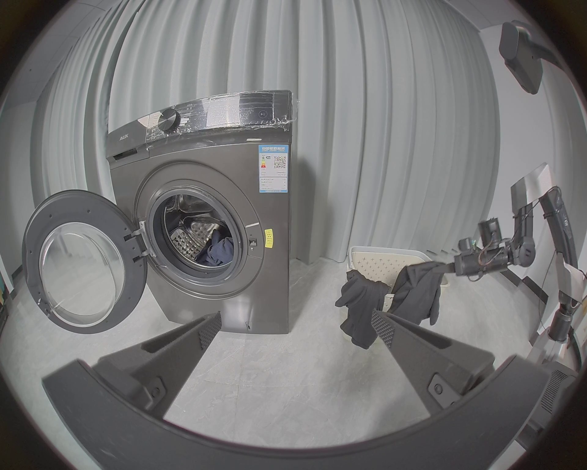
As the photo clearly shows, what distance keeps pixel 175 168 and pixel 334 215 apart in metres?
0.907

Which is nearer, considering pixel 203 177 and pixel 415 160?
pixel 203 177

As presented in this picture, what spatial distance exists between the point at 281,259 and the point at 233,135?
33.9cm

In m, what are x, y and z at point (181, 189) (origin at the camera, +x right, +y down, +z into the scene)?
(-0.293, -0.117, 0.352)

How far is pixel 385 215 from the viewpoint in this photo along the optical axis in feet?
3.391

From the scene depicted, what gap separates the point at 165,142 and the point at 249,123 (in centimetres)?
22.1

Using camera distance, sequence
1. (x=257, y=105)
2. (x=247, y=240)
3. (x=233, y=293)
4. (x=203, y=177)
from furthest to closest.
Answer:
(x=233, y=293)
(x=247, y=240)
(x=203, y=177)
(x=257, y=105)

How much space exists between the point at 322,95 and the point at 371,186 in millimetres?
611

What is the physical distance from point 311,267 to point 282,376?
0.716 metres

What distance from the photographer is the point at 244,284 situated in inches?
19.20

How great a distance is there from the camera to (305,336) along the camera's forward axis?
0.621 meters

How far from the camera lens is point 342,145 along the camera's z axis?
0.839 meters

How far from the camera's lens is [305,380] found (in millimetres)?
448

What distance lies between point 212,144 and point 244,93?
0.136 meters

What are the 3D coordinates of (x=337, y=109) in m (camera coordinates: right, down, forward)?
(0.257, -0.732, 0.766)

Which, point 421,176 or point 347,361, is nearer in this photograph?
point 347,361

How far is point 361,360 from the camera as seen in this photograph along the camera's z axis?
50.4cm

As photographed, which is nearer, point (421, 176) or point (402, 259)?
point (402, 259)

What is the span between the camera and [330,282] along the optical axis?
3.146 feet

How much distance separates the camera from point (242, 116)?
11.15 inches

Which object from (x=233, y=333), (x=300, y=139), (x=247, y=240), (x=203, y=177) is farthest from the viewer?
(x=300, y=139)

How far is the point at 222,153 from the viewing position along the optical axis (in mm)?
320

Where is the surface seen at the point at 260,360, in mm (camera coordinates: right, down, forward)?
(-133, 495, 514)
